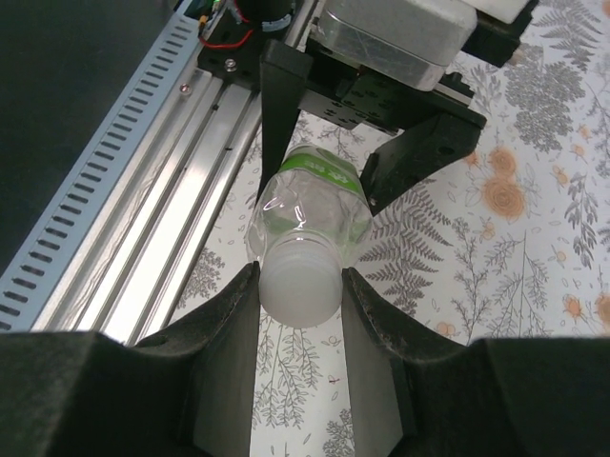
Tell me how far it is between pixel <560, 317> and pixel <555, 228>. Measure in inches. A rough figure will do.
Approximately 4in.

what depth is pixel <555, 228> at
Measure in inches. A rough figure will do.
That's 15in.

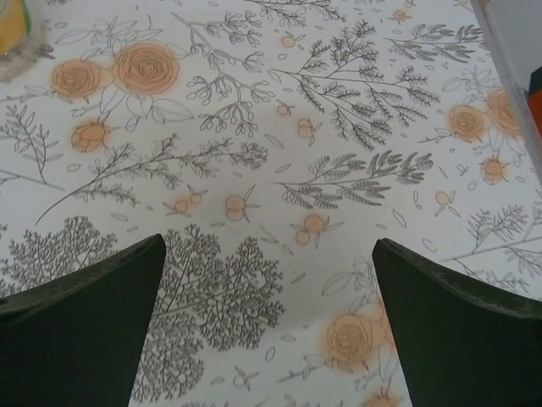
Tell me how far it is between pixel <235, 183> and pixel <296, 147>. Measure in inches. A rough figure will do.
Approximately 2in.

what depth is pixel <254, 129> at
Measure in inches. A rough figure will do.
That's 8in.

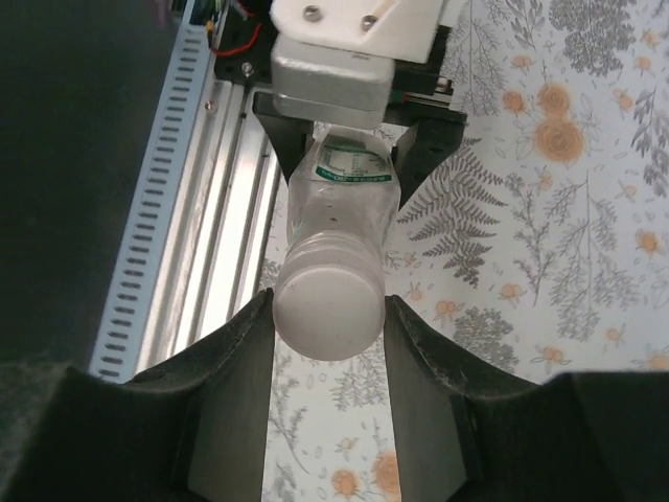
Tell me how far it is between pixel <607, 226> and pixel <131, 286>. Measure in inches. A rough figure will do.
Approximately 17in.

what depth is pixel <607, 226> at
Measure in inches. A rough figure will do.
That's 14in.

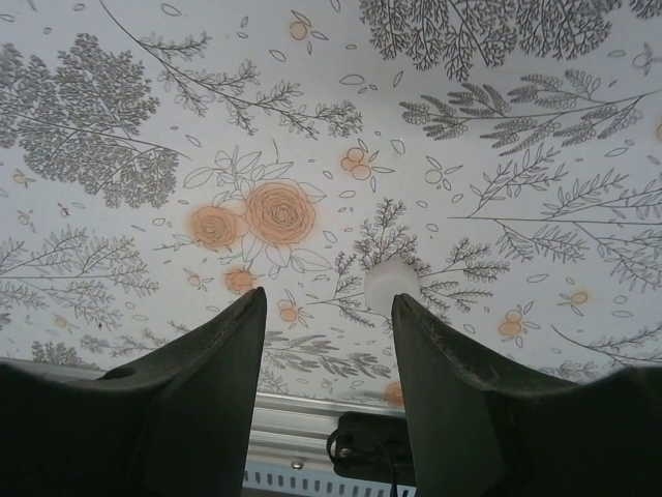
Tell me how far it is between pixel <115, 285> and pixel <397, 122>. Measure in inches. A rough figure will do.
Approximately 8in.

what depth is pixel <115, 285> at
Measure in inches. A rough figure will do.
That's 11in.

